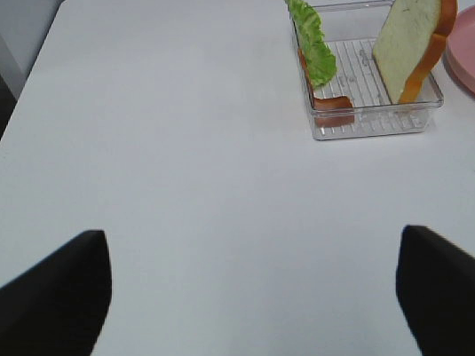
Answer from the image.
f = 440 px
the crust at (447, 13) less than 26 cm from the end effector fingertips
(Y/N) N.
